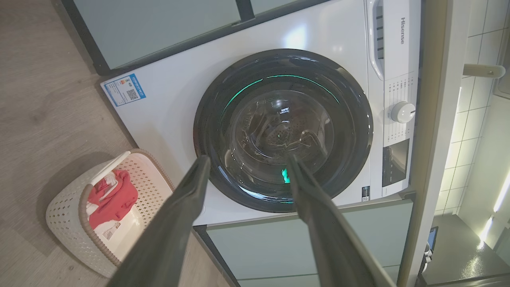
depth from camera for the blue sticker
In mm, please.
=> 550
depth from camera for the washing machine
In mm, please.
=> 495
depth from camera for the red garment
In mm, please.
=> 410
The blue sticker width, in mm?
=> 69
How far apart, point to point, are the blue sticker at [124, 90] and the red garment at [117, 202], in mm?
=> 317
